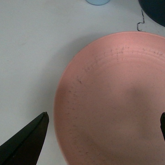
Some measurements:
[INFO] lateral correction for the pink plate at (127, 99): Right
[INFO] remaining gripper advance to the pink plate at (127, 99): 8.5 cm
